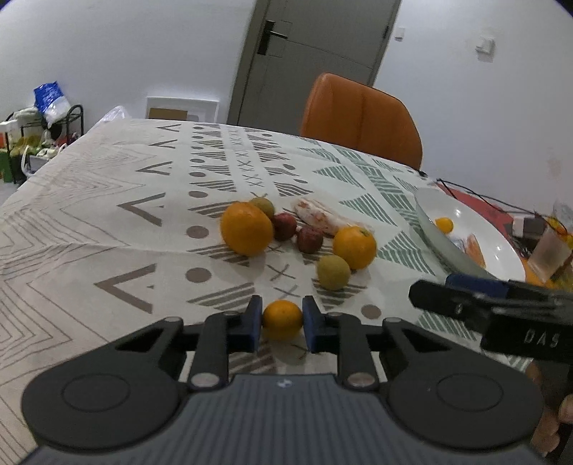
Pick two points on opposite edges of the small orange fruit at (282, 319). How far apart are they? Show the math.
Actual size ≈ 2.2 cm
Opposite edges: (282, 299), (282, 341)
Size in the image = 341 - 299 = 42 px
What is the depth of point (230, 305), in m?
0.17
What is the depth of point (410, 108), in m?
1.22
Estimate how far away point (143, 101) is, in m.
1.31
